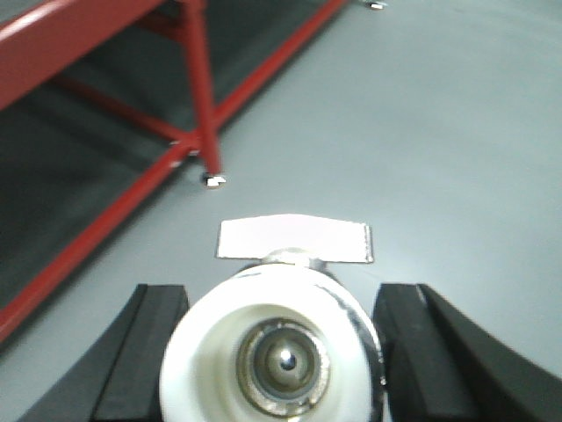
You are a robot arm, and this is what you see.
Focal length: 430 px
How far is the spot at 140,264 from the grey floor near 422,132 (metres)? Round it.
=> 1.1
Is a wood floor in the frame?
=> No.
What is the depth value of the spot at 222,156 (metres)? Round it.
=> 1.6
